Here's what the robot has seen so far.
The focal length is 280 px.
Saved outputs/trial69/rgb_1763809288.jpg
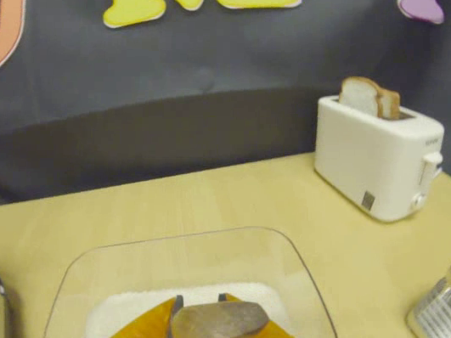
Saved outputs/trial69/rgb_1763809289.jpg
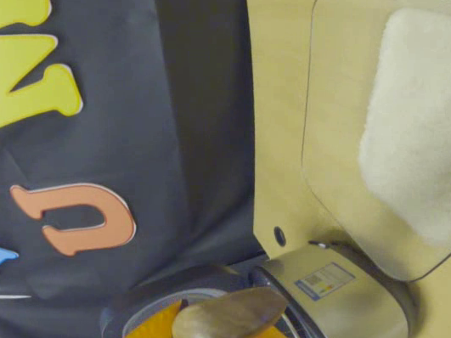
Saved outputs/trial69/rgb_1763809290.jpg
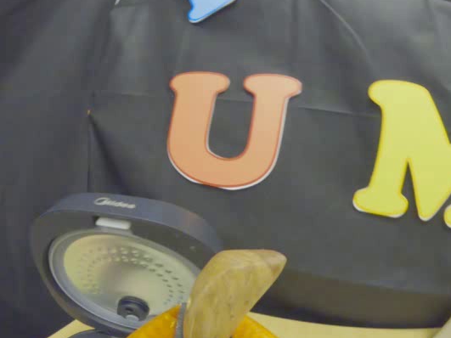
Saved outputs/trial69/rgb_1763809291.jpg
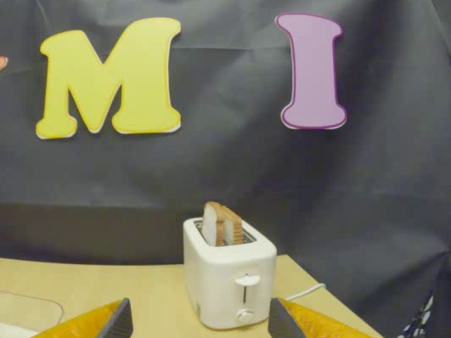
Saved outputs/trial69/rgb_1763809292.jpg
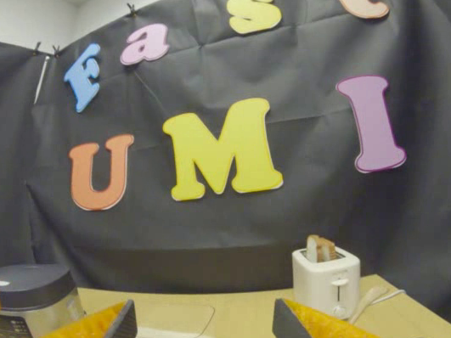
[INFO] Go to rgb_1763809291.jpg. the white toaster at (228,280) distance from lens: 36.3 cm
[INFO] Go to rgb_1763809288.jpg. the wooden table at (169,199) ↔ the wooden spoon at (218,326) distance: 40.8 cm
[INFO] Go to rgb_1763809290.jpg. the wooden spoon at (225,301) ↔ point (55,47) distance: 86.7 cm
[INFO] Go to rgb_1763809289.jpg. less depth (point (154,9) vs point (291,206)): Point (154,9)
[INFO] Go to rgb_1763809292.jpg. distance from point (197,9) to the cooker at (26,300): 119.5 cm
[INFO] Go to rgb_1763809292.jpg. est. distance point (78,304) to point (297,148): 71.3 cm
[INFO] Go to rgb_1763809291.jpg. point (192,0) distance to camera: 55.5 cm
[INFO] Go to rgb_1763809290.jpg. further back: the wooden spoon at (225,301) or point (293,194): Point (293,194)
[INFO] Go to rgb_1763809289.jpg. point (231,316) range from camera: 9.7 cm
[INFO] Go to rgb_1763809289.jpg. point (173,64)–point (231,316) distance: 47.6 cm
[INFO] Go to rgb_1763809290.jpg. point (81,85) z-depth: 76.3 cm
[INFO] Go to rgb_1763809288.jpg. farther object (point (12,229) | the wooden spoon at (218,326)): Point (12,229)
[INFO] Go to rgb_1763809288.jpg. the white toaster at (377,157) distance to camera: 36.2 cm
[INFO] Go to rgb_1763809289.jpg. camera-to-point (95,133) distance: 50.1 cm
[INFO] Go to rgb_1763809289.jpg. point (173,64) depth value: 46.9 cm
